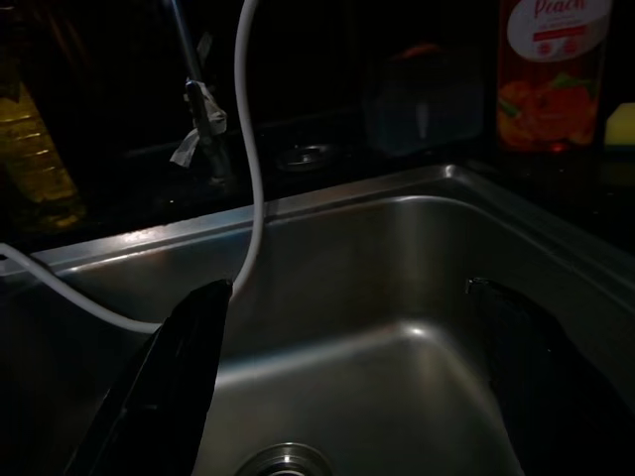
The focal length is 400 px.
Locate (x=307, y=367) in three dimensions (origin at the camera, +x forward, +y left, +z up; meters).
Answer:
(0.514, 0.008, -0.173)

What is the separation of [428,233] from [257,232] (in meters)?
0.19

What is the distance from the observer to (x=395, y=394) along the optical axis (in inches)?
18.16

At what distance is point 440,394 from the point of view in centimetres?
44.4

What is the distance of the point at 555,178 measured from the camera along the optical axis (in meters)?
0.35

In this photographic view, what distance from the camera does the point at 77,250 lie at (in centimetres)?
45.0

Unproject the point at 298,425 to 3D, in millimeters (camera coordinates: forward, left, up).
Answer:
(452, 17, -219)

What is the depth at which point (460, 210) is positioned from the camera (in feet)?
1.36

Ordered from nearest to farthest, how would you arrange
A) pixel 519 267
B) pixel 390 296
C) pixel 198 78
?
pixel 519 267
pixel 198 78
pixel 390 296

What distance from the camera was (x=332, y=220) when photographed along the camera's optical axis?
46.0cm

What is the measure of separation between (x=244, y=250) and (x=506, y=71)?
0.33 m

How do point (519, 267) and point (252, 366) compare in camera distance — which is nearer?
point (519, 267)

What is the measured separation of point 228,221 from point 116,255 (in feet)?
0.42

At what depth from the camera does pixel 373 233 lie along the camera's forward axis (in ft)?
1.54

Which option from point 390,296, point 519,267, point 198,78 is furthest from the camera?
point 390,296

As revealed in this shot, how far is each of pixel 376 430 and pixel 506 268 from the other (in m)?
0.22

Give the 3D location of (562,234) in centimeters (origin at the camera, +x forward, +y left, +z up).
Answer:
(30.9, -19.3, -0.2)

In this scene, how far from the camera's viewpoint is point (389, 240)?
472mm

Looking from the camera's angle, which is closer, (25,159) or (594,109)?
(594,109)

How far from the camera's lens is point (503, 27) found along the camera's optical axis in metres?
0.37

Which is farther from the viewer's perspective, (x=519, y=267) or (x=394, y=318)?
(x=394, y=318)

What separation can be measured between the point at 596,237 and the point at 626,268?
3.3 cm

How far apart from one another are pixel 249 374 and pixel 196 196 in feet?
0.77
